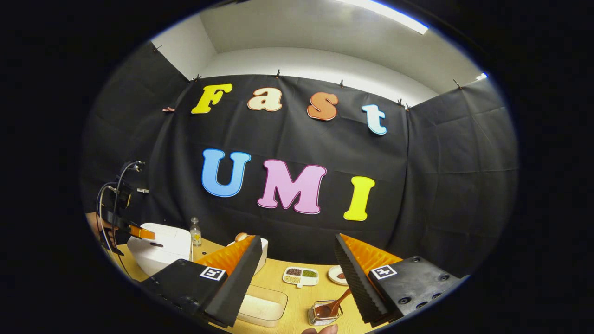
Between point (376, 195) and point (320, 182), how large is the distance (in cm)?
38.4

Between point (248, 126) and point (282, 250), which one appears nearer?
point (282, 250)

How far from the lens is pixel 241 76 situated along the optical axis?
2.811ft

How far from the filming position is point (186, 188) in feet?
2.35

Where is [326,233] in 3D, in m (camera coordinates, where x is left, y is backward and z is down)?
(-0.167, -0.785, 0.421)

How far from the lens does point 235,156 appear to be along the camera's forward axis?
2.707 feet

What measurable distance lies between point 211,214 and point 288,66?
139.5 cm

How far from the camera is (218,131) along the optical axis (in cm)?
79.7

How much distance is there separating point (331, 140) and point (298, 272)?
0.85 meters

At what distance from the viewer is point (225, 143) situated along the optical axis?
80.0cm

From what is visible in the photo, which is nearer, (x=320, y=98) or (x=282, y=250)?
(x=282, y=250)

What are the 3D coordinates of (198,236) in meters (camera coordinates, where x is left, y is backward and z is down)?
(0.534, -0.586, 0.406)

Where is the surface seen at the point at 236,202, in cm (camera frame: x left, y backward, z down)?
(35.7, -79.6, 21.0)

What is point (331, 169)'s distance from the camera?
2.772 ft

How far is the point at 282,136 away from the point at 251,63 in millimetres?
873

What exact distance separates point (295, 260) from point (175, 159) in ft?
3.49

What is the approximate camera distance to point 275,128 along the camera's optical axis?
0.86 m

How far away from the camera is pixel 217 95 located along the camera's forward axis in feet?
2.66

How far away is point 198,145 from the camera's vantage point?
774 millimetres

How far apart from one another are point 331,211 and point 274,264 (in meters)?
0.46

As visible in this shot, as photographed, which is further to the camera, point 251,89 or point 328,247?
point 251,89
